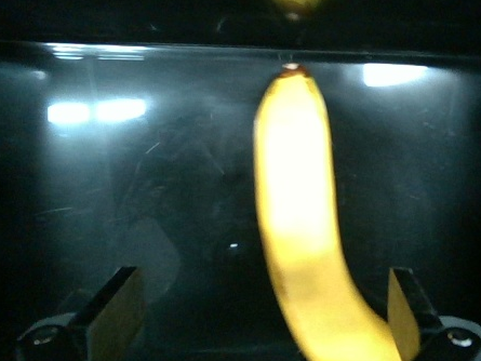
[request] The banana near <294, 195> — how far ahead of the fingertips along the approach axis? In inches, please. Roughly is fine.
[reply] 1 in
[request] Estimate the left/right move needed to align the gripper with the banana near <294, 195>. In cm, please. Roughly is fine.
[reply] Right by 1 cm
